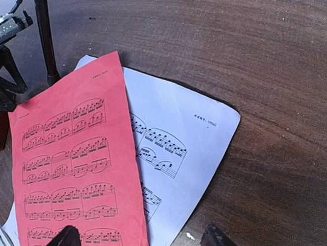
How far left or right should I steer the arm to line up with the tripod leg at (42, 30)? Roughly 10.2 centimetres to the left.
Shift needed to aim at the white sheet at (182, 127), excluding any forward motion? Go 3.6 centimetres to the right and 1.8 centimetres up.
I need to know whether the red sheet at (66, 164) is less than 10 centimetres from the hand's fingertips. no
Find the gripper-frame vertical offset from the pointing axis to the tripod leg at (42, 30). Just 10.5 centimetres up.
